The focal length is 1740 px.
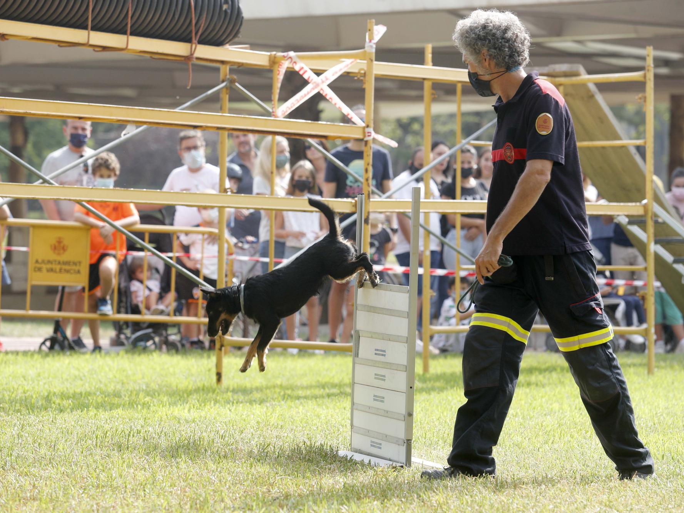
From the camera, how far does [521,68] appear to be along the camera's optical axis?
7.58 metres

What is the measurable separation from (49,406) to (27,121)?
34.9 metres

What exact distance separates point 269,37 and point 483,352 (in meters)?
16.7

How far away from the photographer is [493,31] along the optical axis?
7.33 metres

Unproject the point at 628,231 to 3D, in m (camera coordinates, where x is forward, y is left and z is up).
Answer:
(16.67, -2.75, 0.24)

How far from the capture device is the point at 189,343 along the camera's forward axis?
18934 millimetres

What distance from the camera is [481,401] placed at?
24.0ft

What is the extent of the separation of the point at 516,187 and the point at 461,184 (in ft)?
42.8

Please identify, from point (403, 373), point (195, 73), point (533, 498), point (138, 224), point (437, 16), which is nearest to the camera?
point (533, 498)

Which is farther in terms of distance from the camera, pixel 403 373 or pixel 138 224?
pixel 138 224

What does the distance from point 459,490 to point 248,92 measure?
6.78 meters

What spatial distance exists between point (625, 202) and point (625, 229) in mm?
751

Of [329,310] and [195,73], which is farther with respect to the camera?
[195,73]

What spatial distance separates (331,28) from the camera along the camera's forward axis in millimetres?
23095

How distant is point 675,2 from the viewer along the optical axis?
21.3 m

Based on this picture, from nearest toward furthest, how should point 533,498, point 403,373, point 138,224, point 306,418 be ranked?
point 533,498 → point 403,373 → point 306,418 → point 138,224

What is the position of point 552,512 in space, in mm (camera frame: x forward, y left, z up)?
(6155, -744, -905)

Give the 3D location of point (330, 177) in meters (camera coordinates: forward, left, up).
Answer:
(18.75, 0.12, 0.85)

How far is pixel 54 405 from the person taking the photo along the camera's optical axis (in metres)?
10.8

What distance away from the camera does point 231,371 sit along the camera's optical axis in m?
14.4

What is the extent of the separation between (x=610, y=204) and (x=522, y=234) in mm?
7376

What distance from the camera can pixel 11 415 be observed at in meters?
9.99

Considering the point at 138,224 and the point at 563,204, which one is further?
the point at 138,224
